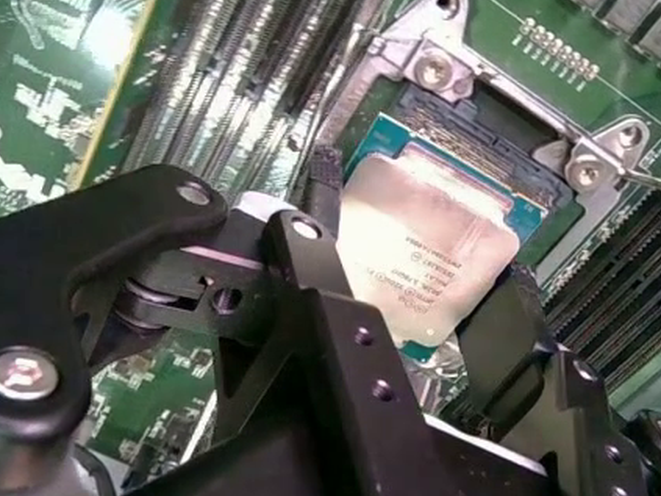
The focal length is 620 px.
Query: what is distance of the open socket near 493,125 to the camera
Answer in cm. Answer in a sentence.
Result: The open socket near 493,125 has a depth from the camera of 15.4 centimeters.
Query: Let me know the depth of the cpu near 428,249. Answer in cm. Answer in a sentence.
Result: The cpu near 428,249 sits 14.3 centimeters from the camera.
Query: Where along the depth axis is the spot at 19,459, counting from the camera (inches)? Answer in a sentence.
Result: The distance between the lens and the spot at 19,459 is 2.3 inches.
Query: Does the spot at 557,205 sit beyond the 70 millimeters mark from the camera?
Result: yep
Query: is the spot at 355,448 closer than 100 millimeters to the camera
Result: yep
